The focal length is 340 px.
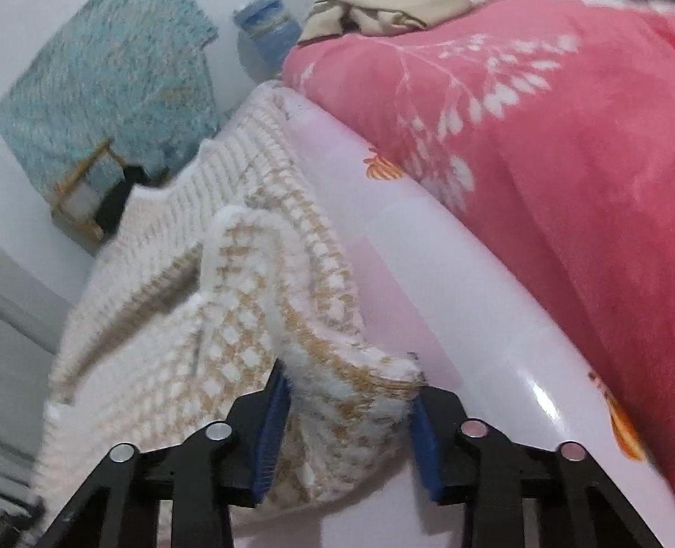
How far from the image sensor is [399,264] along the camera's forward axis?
15.2 centimetres

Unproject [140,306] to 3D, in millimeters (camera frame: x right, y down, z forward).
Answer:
(-164, 26, 244)

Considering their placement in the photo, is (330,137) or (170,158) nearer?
(330,137)

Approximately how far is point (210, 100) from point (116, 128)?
0.540 meters

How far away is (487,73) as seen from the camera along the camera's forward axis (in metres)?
0.170

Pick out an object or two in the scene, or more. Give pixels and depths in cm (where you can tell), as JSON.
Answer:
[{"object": "teal cloth", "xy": [105, 73], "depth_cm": 118.2}, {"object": "pink flowered blanket", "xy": [614, 172], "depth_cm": 9.4}, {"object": "blue water jug", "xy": [266, 29]}, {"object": "sheet", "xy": [450, 308], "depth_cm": 12.8}]

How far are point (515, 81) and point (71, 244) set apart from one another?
205.3 cm

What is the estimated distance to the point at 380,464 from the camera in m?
0.104

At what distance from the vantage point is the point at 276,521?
0.111 meters

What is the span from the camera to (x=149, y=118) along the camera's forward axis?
56.64 inches

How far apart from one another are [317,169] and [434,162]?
9.0cm

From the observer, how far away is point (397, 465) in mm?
104

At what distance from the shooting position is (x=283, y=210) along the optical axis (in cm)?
17.9

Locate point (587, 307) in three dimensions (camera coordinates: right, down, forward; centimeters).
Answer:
(9.2, 1.2, 9.8)

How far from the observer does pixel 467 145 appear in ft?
0.528

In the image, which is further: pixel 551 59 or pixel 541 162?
pixel 551 59

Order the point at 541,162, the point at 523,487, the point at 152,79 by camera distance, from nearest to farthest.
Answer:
the point at 523,487
the point at 541,162
the point at 152,79

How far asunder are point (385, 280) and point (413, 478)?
0.085m
